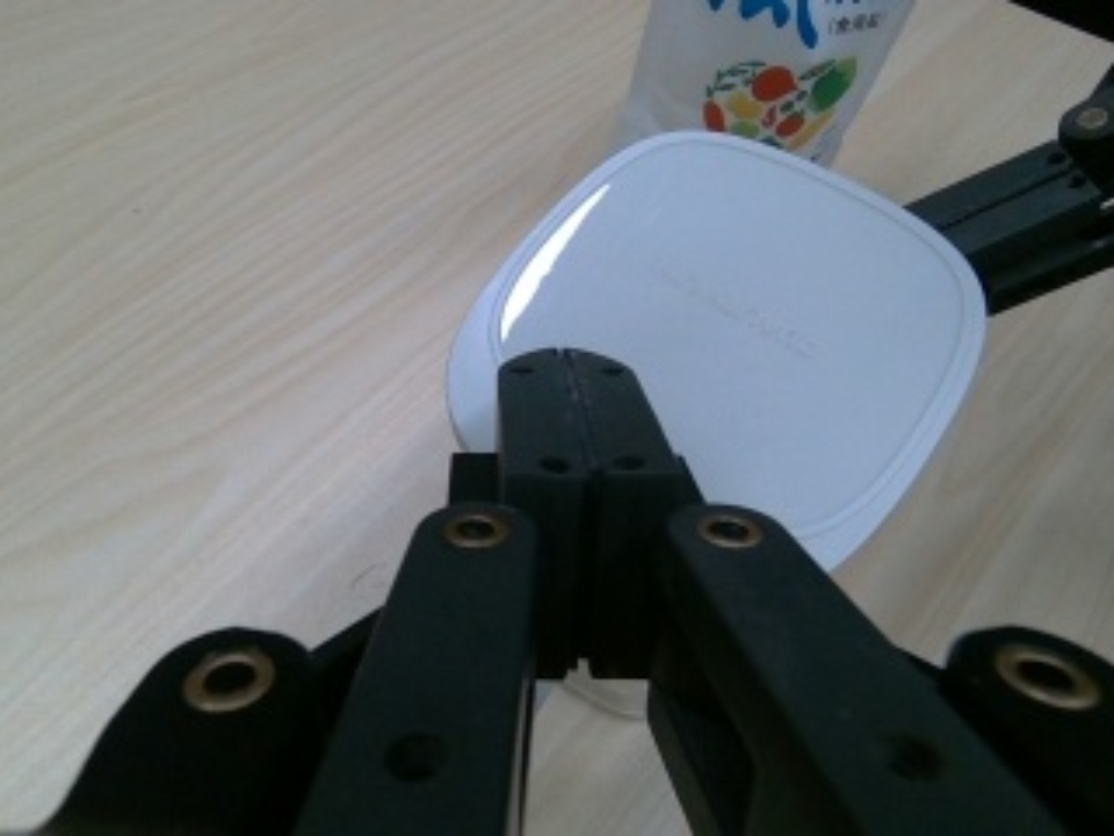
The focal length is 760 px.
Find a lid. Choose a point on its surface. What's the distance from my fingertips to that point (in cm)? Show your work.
Where the fingertips would meet: pixel (575, 431), depth ≈ 11.2 cm
Lid: pixel (722, 266), depth ≈ 12.3 cm
Forward = object depth − fingertip depth = 12.3 − 11.2 = 1.1 cm
Right of the fingertips ≈ 2.5 cm
Down from the fingertips ≈ -2.7 cm
Straight-line distance = √(forward² + right² + down²) = √(1.1² + 2.5² + (-2.7)²) = 3.8 cm
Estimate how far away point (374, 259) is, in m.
0.295
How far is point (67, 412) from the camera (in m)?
0.248
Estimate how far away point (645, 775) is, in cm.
19.6
